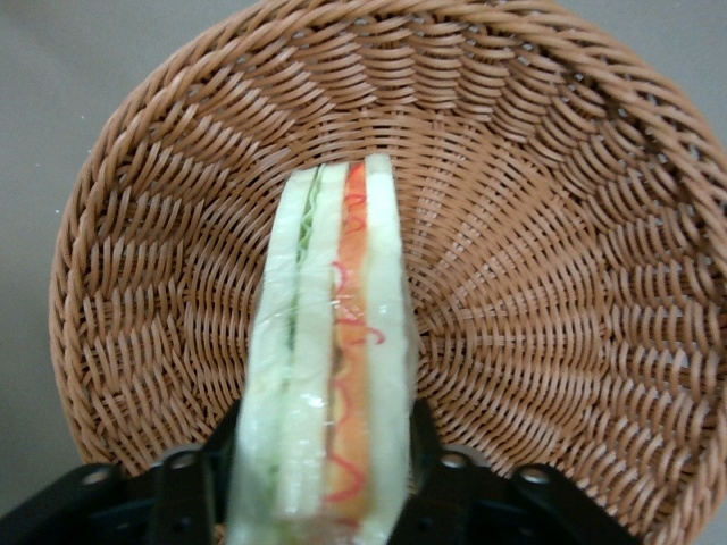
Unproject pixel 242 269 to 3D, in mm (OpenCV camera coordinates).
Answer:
(-63, -5, 225)

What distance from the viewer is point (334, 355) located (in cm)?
13.8

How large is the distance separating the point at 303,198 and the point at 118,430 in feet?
0.476

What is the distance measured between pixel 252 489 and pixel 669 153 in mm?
178

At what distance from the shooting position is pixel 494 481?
0.367 ft

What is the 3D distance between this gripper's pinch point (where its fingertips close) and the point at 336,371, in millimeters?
36

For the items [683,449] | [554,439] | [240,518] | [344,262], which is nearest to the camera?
[240,518]

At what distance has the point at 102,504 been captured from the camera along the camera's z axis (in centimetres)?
10.1

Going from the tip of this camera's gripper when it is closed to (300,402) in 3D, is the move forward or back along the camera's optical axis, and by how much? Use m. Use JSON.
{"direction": "back", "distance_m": 0.032}

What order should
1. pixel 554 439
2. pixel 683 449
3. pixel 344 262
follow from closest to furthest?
pixel 344 262, pixel 683 449, pixel 554 439

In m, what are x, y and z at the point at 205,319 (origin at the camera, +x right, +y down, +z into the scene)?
(-0.085, 0.022, 0.230)

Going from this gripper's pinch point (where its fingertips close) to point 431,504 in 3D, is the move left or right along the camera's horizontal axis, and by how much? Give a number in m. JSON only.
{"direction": "right", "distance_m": 0.025}

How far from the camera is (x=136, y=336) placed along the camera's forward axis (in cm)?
21.7

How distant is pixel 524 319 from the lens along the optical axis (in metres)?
0.210

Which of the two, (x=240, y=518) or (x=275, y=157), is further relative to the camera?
(x=275, y=157)

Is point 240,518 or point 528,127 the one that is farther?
point 528,127

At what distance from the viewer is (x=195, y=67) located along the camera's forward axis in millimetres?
168

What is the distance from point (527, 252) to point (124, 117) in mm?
183

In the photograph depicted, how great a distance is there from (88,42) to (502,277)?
0.242 metres

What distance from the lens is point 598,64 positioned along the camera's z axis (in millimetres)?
153

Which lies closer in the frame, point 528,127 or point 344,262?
point 344,262

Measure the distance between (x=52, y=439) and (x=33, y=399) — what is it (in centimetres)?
2.8

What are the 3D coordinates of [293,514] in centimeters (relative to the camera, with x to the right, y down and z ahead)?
(-2.0, 6.5, 12.0)

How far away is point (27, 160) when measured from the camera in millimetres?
239

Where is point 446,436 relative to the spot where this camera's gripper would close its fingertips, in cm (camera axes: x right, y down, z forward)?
(5.4, 2.9, 6.3)

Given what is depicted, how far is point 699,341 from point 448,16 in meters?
0.160

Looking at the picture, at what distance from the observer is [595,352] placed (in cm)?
21.1
